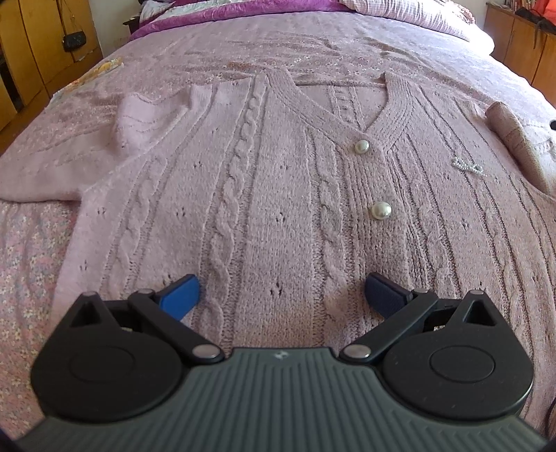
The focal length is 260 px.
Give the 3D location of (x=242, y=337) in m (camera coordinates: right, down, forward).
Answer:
(-0.020, 0.065, 0.125)

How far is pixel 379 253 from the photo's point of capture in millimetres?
150

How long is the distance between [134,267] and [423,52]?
726mm

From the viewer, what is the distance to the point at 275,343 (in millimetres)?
123

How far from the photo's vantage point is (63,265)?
0.137 meters

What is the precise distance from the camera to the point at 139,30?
2.939ft

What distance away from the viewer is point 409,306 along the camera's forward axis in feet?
0.262

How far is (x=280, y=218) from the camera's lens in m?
0.170

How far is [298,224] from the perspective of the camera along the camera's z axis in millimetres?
168

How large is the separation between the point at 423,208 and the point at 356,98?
0.541ft

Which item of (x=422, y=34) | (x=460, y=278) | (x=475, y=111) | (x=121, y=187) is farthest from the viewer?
(x=422, y=34)

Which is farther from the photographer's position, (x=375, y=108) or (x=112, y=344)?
(x=375, y=108)

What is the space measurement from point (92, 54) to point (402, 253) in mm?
2737

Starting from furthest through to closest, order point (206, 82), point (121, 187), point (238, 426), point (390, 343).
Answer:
point (206, 82) > point (121, 187) > point (390, 343) > point (238, 426)

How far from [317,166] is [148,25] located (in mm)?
1307

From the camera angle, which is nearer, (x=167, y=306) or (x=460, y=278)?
(x=167, y=306)

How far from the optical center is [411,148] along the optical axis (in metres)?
0.215

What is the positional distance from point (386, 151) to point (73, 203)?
299 millimetres

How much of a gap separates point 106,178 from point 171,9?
1.578 m

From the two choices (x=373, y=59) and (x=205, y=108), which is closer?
(x=205, y=108)

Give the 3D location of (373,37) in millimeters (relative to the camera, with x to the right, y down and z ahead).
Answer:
(245, -469, 540)

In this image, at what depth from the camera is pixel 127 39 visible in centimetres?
161.9

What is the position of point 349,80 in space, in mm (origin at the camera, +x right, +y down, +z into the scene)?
(88, -173, 296)
